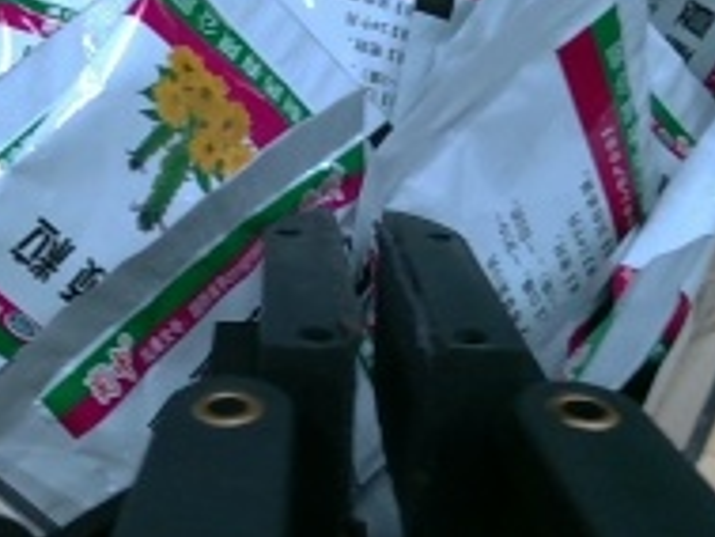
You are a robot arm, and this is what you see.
<question>Find the distance between the sachet seen at (x=111, y=225) and the camera.
a. 4.5 inches b. 2.1 inches c. 9.7 inches d. 0.9 inches</question>
<answer>a</answer>
<question>Between the surface at (x=679, y=24) and the surface at (x=486, y=364), which is nearer the lens?
a. the surface at (x=679, y=24) b. the surface at (x=486, y=364)</question>
<answer>b</answer>
<question>For this image, determine the depth of the surface at (x=652, y=478).
a. 1.1 inches b. 0.7 inches c. 2.5 inches d. 1.6 inches</question>
<answer>c</answer>
